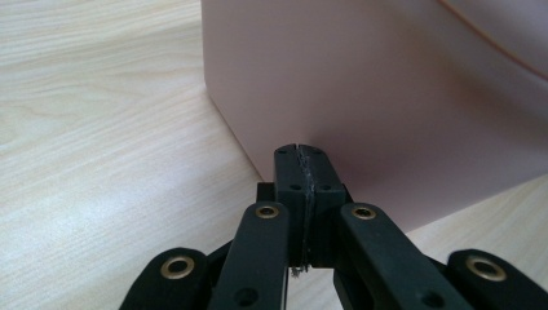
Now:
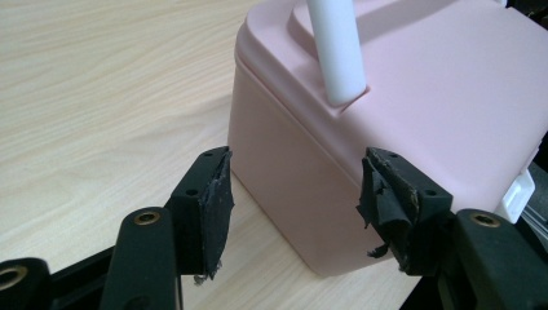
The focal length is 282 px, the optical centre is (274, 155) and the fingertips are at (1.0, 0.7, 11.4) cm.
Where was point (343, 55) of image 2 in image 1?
out of view
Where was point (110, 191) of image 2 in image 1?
[70, 136]
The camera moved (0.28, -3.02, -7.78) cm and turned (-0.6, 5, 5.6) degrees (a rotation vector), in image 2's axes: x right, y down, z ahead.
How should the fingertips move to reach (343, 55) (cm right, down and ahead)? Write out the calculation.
In image 1: out of view, so can't triangulate
Estimated depth ≈ 11.7 cm
Right of the camera = (x - centre x) × depth / focal length = (343 - 274) × 11.7 / 282 = 2.9 cm
Down from the camera = (y - centre y) × depth / focal length = (55 - 155) × 11.7 / 282 = -4.1 cm
Offset = (right, down, depth) - fingertips = (2.9, -4.1, 11.7) - (1.0, 0.7, 11.4) = (1.9, -4.8, 0.3) cm
If I closed now, would that point be between the fingertips? no
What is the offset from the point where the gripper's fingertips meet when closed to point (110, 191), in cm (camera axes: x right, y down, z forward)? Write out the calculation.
In image 1: (70, 136)
Lens distortion: small
Without the rotation = (70, 136) rotated by (0.6, -5, -5.6) degrees = (29, 154)
Disparity in x = 29 - 110 = -81 px
Pixels from centre = 29 - 274 = -245 px
Depth = (focal length × move right - pixels from centre × move ahead) / disparity = (282 × 0.28 - (-245) × (-7.78)) / (-81) = (78.96 - 1906.1) / (-81) = -1827.14 / (-81) = 22.6 cm
Right of the camera = (x - centre x) × depth / focal length = (110 - 274) × 22.6 / 282 = -13.1 cm
Down from the camera = (y - centre y) × depth / focal length = (191 - 155) × 22.6 / 282 = 2.9 cm
Offset = (right, down, depth) - fingertips = (-13.1, 2.9, 22.6) - (1.0, 0.7, 11.4) = (-14.1, 2.2, 11.2) cm
If I closed now, would that point be between the fingertips? no
